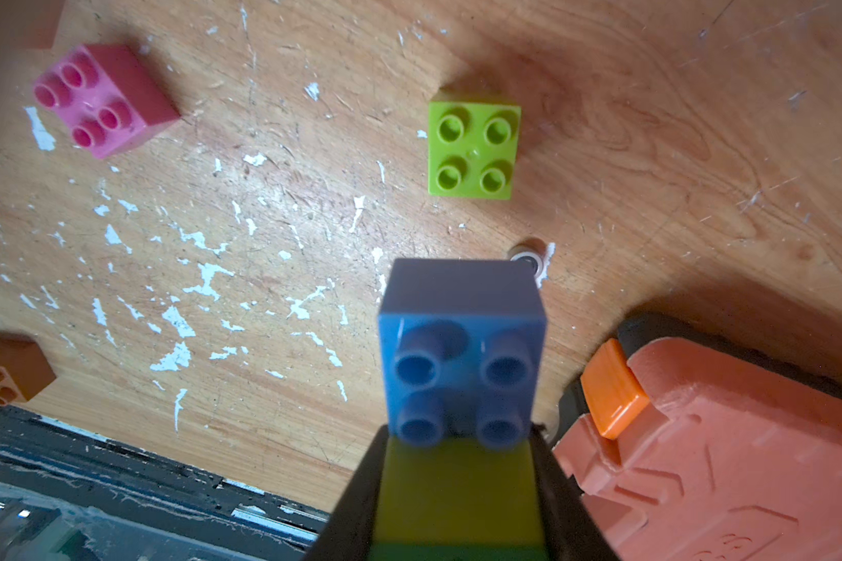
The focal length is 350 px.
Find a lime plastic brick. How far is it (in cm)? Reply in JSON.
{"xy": [474, 131], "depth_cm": 12.0}
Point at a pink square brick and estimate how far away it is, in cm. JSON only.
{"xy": [101, 92], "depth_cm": 13.8}
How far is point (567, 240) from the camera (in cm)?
18.0
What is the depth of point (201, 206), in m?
0.179
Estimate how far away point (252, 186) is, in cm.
17.3
